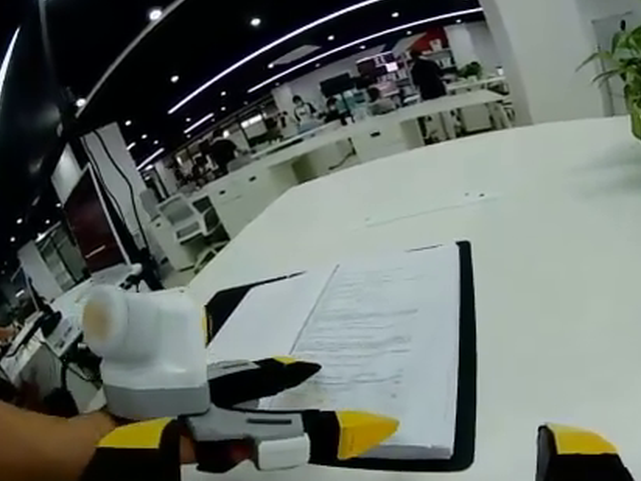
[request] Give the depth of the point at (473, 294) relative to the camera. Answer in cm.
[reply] about 32.2 centimeters
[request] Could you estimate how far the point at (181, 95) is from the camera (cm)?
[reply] about 529.2 centimeters
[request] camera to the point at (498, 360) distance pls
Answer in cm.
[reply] about 23.5 centimeters
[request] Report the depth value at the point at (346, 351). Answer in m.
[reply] about 0.319 meters
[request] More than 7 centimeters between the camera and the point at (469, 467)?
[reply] yes
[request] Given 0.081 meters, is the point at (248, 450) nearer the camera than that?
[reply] no
